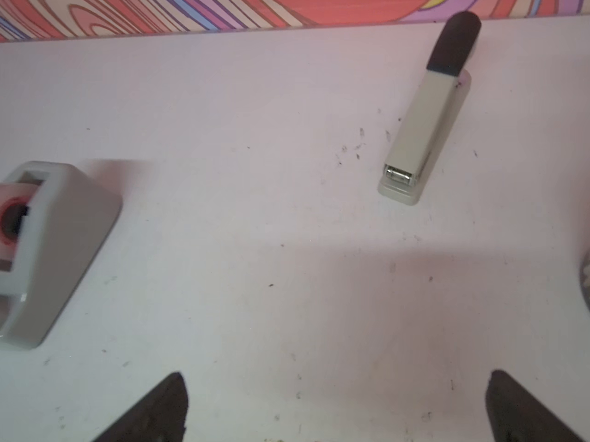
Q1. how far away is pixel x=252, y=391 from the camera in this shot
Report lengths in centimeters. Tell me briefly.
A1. Roughly 19.9 centimetres.

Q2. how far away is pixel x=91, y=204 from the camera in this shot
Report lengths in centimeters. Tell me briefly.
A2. Roughly 26.2 centimetres.

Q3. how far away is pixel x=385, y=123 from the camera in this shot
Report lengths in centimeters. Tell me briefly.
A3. Roughly 28.1 centimetres.

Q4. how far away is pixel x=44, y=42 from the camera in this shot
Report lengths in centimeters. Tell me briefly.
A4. Roughly 47.1 centimetres.

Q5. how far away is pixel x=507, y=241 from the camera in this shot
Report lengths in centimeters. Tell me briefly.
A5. Roughly 20.6 centimetres.

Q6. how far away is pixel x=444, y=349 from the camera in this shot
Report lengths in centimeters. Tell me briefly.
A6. Roughly 18.5 centimetres.

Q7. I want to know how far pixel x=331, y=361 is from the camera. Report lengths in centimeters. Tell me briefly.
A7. Depth: 19.7 centimetres.

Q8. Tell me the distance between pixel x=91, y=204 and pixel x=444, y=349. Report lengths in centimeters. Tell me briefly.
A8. Roughly 27.2 centimetres in a straight line.

